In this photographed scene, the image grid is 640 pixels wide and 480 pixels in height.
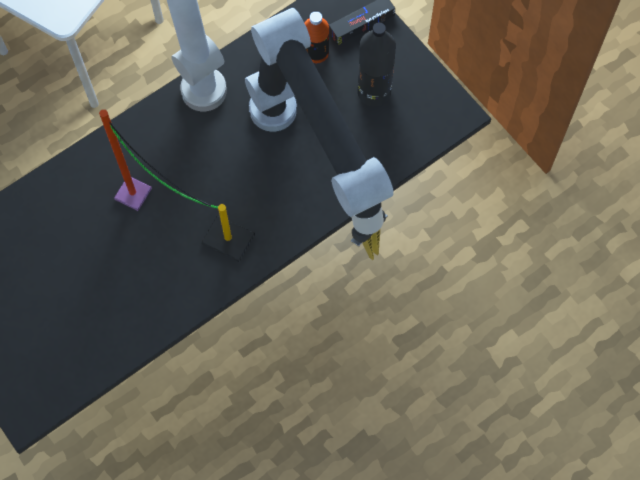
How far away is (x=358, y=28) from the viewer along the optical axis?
3.166 meters

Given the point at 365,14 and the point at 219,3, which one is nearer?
the point at 365,14

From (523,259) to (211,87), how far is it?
126.1cm

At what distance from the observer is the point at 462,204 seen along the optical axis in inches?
152.40

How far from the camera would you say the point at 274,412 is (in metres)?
3.623

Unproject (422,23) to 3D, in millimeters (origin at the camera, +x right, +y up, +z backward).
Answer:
(351, 742, -4120)

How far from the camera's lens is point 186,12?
2.749 m

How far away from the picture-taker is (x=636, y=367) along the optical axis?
366.9cm

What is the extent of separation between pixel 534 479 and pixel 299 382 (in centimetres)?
75.5

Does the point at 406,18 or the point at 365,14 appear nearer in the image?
the point at 365,14

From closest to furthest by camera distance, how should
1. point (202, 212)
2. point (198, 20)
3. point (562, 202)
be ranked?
1. point (198, 20)
2. point (202, 212)
3. point (562, 202)

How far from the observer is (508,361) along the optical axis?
3678 mm

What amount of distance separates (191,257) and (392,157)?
1.871 ft

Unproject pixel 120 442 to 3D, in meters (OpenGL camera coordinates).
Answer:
(-0.596, -0.605, -3.591)

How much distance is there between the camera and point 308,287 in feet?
12.366

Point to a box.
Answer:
[361,20]

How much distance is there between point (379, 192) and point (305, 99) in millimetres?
260

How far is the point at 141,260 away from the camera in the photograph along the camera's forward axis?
296.2 centimetres
